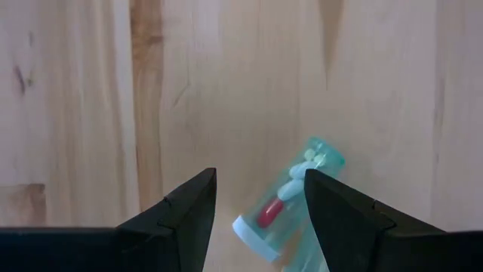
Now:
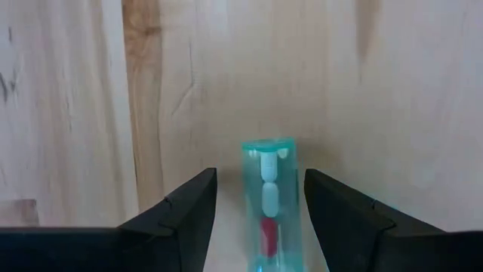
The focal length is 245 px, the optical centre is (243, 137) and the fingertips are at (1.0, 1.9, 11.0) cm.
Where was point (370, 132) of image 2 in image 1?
[334, 131]
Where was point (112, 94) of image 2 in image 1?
[119, 92]
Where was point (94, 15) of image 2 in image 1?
[106, 25]
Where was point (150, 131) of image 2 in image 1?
[151, 126]
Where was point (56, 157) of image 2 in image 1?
[66, 147]
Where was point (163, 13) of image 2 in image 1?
[165, 26]
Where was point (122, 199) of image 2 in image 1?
[124, 188]
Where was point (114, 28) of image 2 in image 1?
[122, 37]
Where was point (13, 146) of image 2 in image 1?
[28, 136]
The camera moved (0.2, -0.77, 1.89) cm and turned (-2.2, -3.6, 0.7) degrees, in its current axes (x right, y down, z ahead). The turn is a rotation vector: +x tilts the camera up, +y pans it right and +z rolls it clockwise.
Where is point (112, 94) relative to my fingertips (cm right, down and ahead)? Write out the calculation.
In image 1: (119, 92)
Lens distortion: small
Corrected for the turn = (119, 92) rotated by (2.2, 3.6, -0.7) degrees = (136, 85)
Disparity in x = 136 - 112 = 24 px
Pixels from centre = 136 - 243 = -107 px
Depth = (focal length · move right - pixels from centre · move ahead) / disparity = (245 · 0.2 - (-107) · 1.89) / 24 = (49 - (-202.23)) / 24 = 251.23 / 24 = 10.5 cm
Right of the camera = (x - centre x) · depth / focal length = (112 - 243) · 10.5 / 245 = -5.6 cm
Down from the camera = (y - centre y) · depth / focal length = (94 - 137) · 10.5 / 245 = -1.8 cm
From the fingertips = (right, down, depth) - fingertips = (-5.6, -1.8, 10.5) - (1.0, 1.9, 11.0) = (-6.6, -3.7, -0.5) cm
If I closed now, would that point be between the fingertips? no
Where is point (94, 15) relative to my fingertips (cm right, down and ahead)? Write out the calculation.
In image 1: (106, 25)
Lens distortion: small
Corrected for the turn = (106, 25) rotated by (2.2, 3.6, -0.7) degrees = (122, 19)
Disparity in x = 122 - 94 = 28 px
Pixels from centre = 122 - 243 = -121 px
Depth = (focal length · move right - pixels from centre · move ahead) / disparity = (245 · 0.2 - (-121) · 1.89) / 28 = (49 - (-228.69)) / 28 = 277.69 / 28 = 9.9 cm
Right of the camera = (x - centre x) · depth / focal length = (94 - 243) · 9.9 / 245 = -6.0 cm
Down from the camera = (y - centre y) · depth / focal length = (15 - 137) · 9.9 / 245 = -4.9 cm
From the fingertips = (right, down, depth) - fingertips = (-6.0, -4.9, 9.9) - (1.0, 1.9, 11.0) = (-7.0, -6.8, -1.1) cm
If I closed now, would that point be between the fingertips? no
